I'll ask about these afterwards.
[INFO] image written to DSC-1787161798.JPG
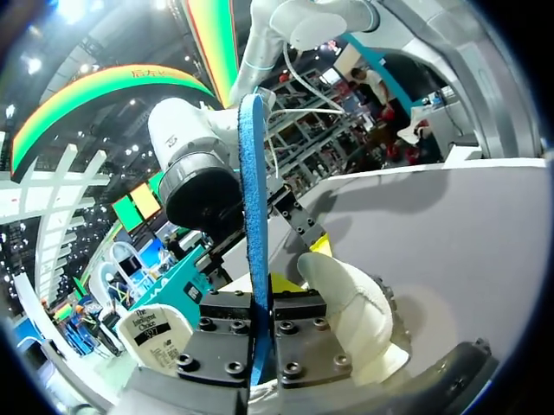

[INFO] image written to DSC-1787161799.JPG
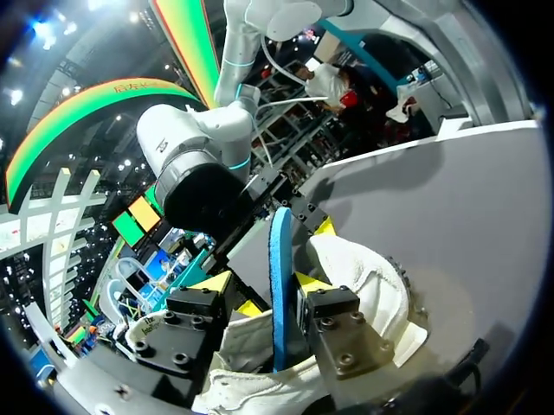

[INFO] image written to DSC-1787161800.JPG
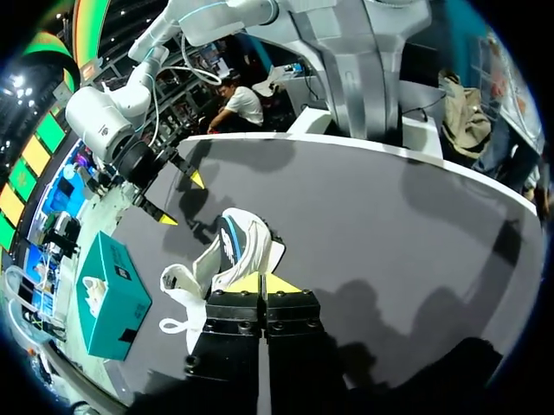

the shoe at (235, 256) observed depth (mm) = 256
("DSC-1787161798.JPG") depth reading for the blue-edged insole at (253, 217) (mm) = 70
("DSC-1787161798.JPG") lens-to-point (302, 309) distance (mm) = 72
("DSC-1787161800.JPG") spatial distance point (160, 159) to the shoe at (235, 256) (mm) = 226
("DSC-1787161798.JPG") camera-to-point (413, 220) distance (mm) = 220
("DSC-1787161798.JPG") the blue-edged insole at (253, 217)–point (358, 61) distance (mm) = 4763
